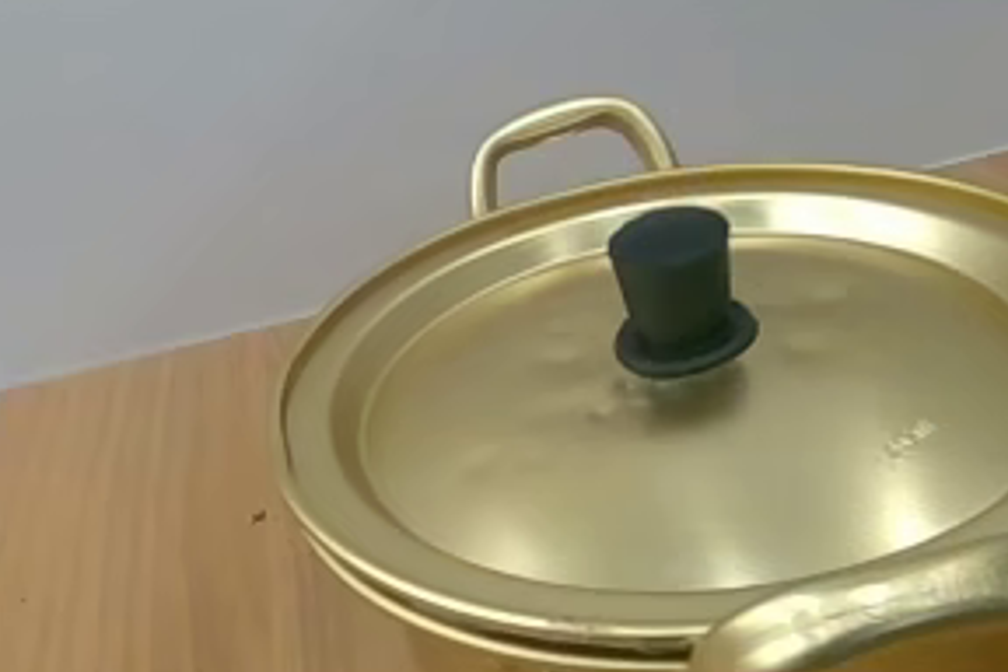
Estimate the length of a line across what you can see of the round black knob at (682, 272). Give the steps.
Actual span ≈ 3.1 cm
Edges: (677, 207), (690, 371)
Apparent span = sqrt((690 - 677)^2 + (371 - 207)^2) = 165 px
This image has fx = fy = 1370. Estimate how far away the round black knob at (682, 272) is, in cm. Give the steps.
Depth = focal length * actual span / apparent span = 1370 * 3.1 / 165 = 25.7 cm
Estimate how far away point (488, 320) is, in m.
0.313
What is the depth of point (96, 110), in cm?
44.6
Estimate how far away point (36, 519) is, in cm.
42.2
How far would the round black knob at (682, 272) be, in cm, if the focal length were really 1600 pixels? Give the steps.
Depth = focal length * actual span / apparent span = 1600 * 3.1 / 165 = 30.1 cm
